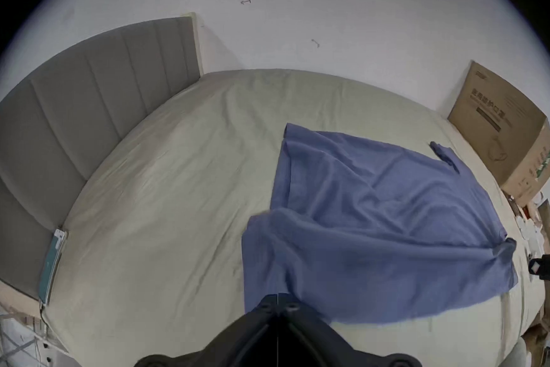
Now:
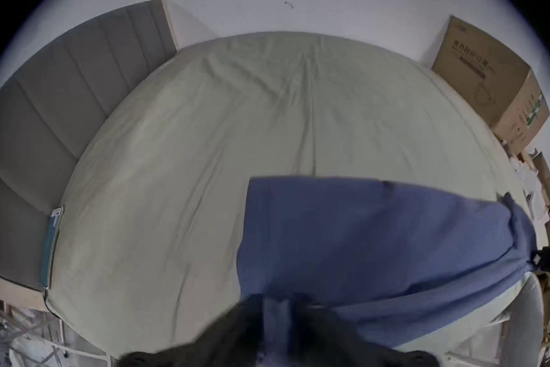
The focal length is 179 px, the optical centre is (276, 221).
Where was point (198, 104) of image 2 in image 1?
[208, 159]
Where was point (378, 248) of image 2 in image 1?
hidden
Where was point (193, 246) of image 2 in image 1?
[189, 324]
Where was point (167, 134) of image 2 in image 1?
[174, 192]
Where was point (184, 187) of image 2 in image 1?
[185, 264]
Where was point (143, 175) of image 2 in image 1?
[147, 234]
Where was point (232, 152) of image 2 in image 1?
[233, 234]
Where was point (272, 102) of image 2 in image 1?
[282, 174]
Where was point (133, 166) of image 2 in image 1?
[139, 219]
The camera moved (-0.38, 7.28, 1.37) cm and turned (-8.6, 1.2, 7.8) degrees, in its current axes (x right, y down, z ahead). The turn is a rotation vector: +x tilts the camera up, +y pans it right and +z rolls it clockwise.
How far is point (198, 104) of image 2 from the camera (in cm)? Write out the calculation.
In image 1: (208, 159)
Lens distortion: too large to triangulate
Depth ≈ 25.0 cm
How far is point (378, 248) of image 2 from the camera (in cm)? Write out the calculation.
In image 1: hidden, so can't triangulate
Depth ≈ 15.0 cm
